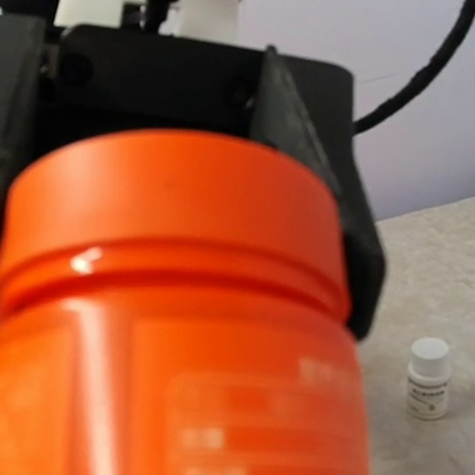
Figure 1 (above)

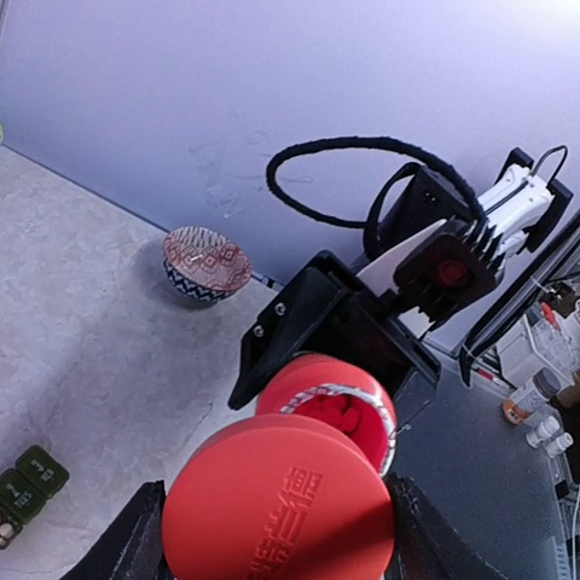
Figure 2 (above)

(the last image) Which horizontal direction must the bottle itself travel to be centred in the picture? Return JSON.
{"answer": "left"}
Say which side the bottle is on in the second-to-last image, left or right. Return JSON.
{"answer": "right"}
